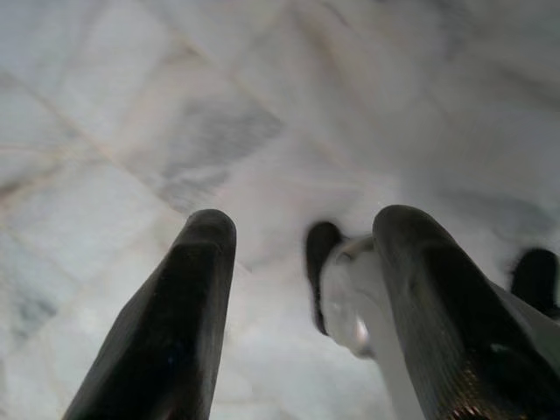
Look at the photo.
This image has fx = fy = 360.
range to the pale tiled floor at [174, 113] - 62.6 cm
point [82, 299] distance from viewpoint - 66.1 cm
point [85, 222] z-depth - 65.2 cm
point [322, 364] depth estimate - 63.1 cm
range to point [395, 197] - 60.6 cm
